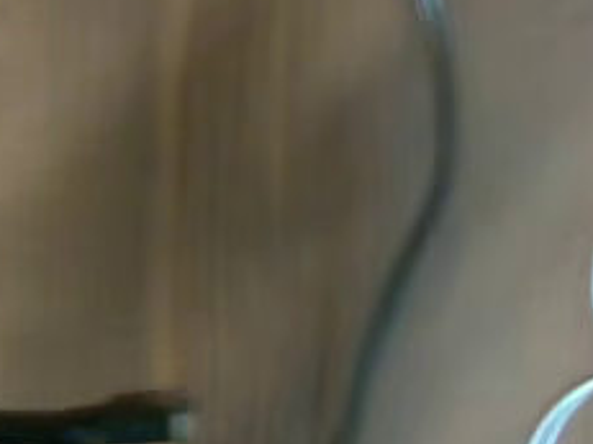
Q1. For this photo, is the spot at pixel <270, 334> or the spot at pixel <21, 106> closer to the camera? Answer in a sentence.
A1. I'd say the spot at pixel <21, 106>.

Q2. For this photo, is the spot at pixel <335, 242> or the spot at pixel <535, 329> closer to the camera? Answer in a sentence.
A2. I'd say the spot at pixel <335, 242>.

Q3. For this photo, is the spot at pixel <137, 429> or the spot at pixel <386, 57> closer to the camera? Answer in a sentence.
A3. I'd say the spot at pixel <137, 429>.

Q4. Between the spot at pixel <270, 334> and the spot at pixel <335, 242>, what's the distance in cm? Tell me briefly.
A4. Approximately 3.6 centimeters.

